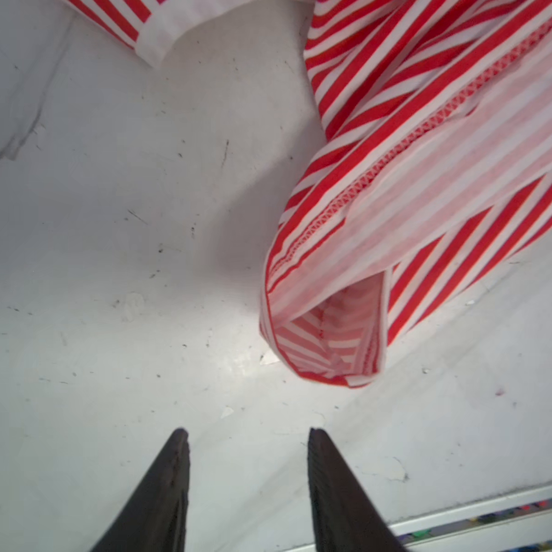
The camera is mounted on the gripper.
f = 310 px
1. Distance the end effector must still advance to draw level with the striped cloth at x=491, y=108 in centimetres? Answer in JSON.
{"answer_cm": 6.7}
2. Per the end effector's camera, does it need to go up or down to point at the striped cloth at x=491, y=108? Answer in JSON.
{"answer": "up"}
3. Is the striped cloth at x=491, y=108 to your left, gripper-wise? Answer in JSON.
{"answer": false}
